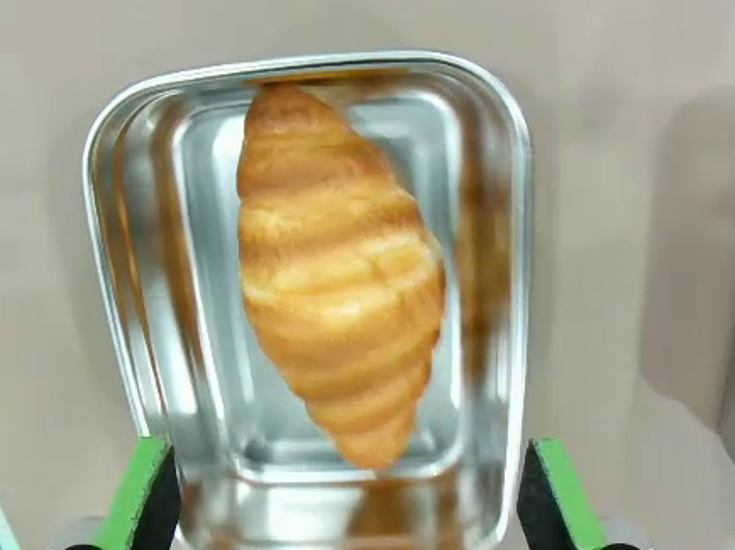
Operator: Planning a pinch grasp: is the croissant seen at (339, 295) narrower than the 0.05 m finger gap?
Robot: no
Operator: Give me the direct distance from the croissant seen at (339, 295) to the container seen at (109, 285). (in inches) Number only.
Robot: 2.8
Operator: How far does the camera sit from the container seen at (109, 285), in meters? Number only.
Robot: 0.177
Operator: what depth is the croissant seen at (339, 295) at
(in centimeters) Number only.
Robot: 18.6
